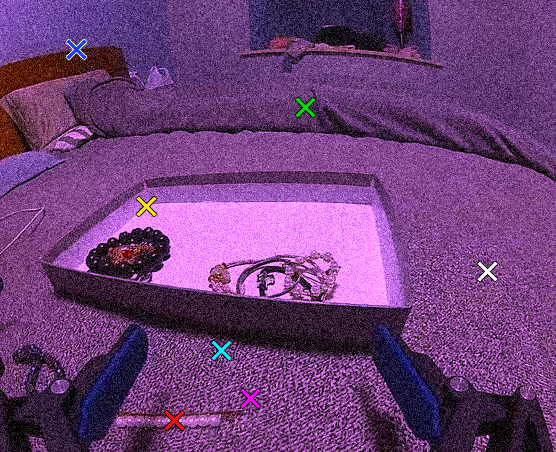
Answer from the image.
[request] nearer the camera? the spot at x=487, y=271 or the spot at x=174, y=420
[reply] the spot at x=174, y=420
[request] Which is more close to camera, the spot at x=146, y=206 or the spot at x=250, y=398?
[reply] the spot at x=250, y=398
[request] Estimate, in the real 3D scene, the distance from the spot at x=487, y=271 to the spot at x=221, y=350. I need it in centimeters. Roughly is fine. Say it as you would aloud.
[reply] twenty-three centimetres
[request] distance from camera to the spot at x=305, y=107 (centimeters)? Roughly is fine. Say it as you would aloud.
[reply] sixty-eight centimetres
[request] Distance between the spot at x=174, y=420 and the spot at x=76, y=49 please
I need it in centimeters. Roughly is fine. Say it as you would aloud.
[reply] one hundred ninety-three centimetres
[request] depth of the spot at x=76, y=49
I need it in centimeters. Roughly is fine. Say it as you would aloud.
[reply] one hundred eleven centimetres
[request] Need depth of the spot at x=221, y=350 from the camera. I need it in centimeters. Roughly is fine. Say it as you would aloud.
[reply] fifteen centimetres
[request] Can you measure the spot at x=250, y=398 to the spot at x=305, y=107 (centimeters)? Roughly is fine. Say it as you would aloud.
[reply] sixty-nine centimetres
